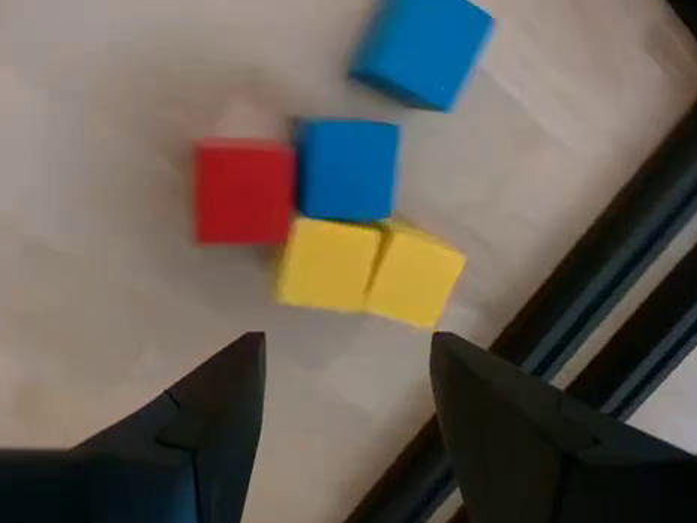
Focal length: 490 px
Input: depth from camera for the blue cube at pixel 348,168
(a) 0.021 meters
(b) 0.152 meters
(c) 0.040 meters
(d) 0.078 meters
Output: b
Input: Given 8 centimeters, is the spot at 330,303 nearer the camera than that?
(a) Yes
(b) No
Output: b
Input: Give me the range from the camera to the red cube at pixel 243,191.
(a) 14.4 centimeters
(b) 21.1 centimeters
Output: a
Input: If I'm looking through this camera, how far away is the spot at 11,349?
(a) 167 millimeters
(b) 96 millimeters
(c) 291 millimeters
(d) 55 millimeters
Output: a
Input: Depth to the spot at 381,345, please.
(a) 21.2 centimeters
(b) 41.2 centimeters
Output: a
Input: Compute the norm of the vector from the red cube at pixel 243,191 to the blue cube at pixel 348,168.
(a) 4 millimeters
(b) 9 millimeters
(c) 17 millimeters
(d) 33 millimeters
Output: d
